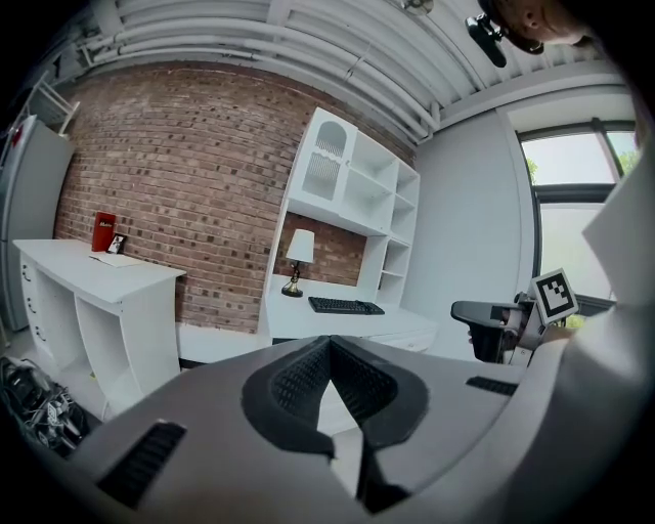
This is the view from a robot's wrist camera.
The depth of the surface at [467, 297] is 93.9 cm.
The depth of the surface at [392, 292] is 121.8 cm.
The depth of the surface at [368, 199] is 121.1 cm.
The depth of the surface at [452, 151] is 111.6 cm.
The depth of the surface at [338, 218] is 91.8 cm.
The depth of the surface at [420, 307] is 128.5 cm.
